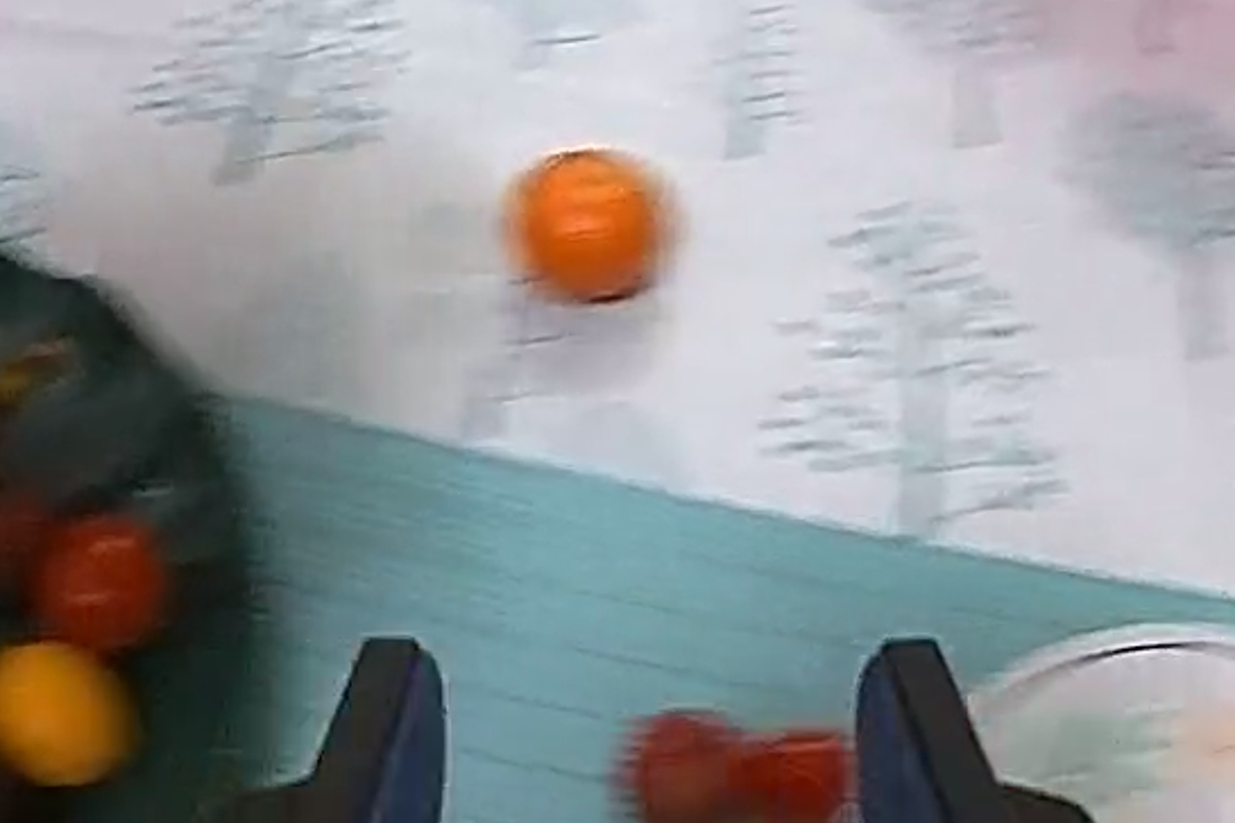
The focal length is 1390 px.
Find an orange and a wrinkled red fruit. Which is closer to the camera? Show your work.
Orange: at (585, 223), depth ≈ 39.1 cm
Wrinkled red fruit: at (671, 765), depth ≈ 30.8 cm
Compare the depths: 30.8 < 39.1
Answer: wrinkled red fruit
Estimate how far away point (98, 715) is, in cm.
29.3
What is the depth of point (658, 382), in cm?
40.1
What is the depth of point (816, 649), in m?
0.356
